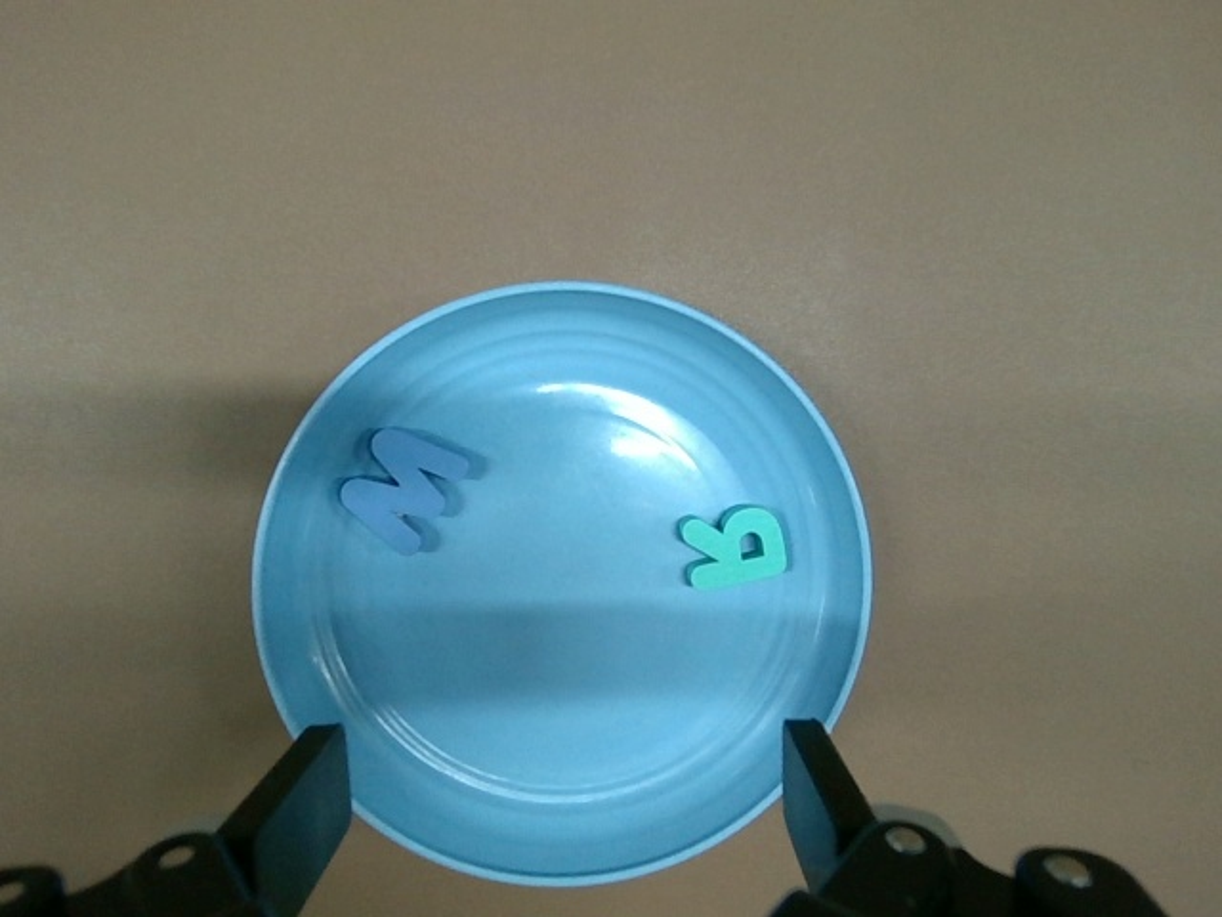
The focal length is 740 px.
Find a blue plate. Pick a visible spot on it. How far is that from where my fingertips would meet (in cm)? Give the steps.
Where the fingertips would meet: pixel (566, 730), depth: about 16.4 cm
Blue plate: pixel (562, 549), depth: about 25.5 cm
Forward = object depth - fingertip depth = 25.5 - 16.4 = 9.1 cm
Right of the fingertips: about -0.7 cm
Down from the fingertips: about -3.0 cm
Total distance = sqrt(forward^2 + right^2 + down^2) = sqrt(9.1^2 + (-0.7)^2 + (-3.0)^2) = 9.6 cm
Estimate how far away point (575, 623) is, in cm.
25.7
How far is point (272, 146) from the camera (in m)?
0.239
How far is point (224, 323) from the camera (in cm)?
24.3
